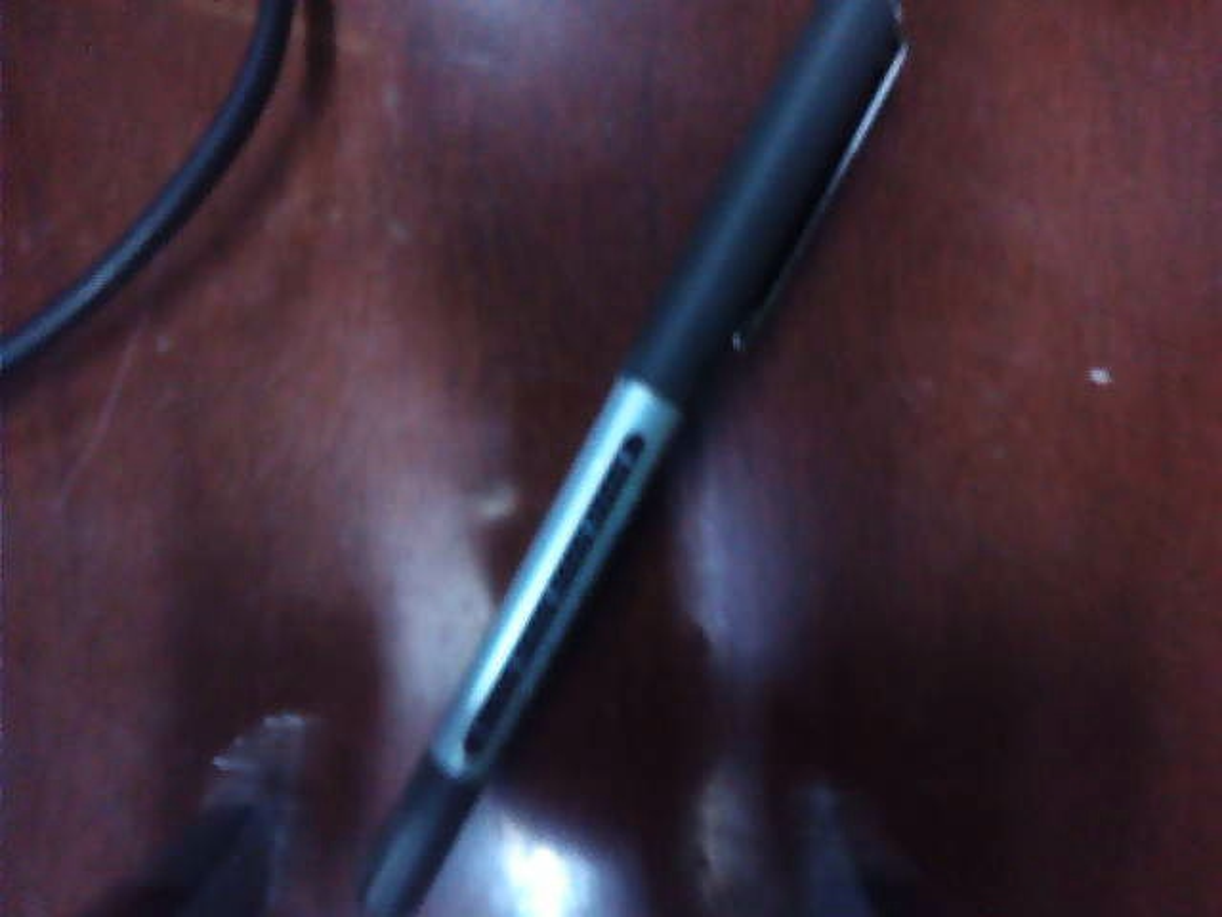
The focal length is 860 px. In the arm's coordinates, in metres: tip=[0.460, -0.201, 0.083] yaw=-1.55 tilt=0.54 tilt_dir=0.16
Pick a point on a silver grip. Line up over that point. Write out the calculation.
Silver grip: at (575, 554)
Going straight down, the gripper lands at: (574, 740)
Offset right in the picture ≈ 0.001 m
Offset up in the picture ≈ 0.027 m
Picture right, in the arm's axes = (cos(yaw), sin(yaw)) = (cos(-1.55), sin(-1.55)) = (0.021, -1.000)
Picture up, in the arm's axes = (-sin(yaw), cos(yaw)) = (1.000, 0.021)
Move = offset right · picture right + offset up · picture up = 0.001 · (0.021, -1.000) + 0.027 · (1.000, 0.021) = (0.027, 0.000) m
New position = tip + move = (0.460, -0.201) + (0.027, 0.000) = (0.487, -0.201) m
Distance to move = √(0.027² + 0.000²) = 0.027 m
Lined up before the move (within 0.02 m)? 0.027 ≥ 0.02, so no
